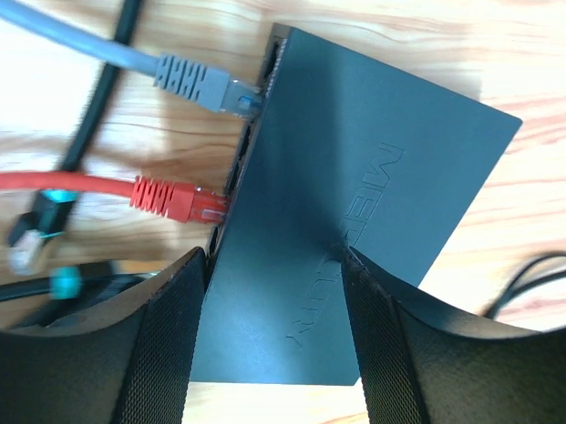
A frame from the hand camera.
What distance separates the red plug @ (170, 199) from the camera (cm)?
Roughly 13.1 centimetres.
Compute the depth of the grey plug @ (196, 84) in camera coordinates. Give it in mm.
It's roughly 110 millimetres from the lens.
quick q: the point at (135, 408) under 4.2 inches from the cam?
yes
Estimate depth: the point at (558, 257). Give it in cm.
It's 22.4 centimetres away.
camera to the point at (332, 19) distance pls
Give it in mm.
Its depth is about 126 millimetres.
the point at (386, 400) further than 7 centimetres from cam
yes
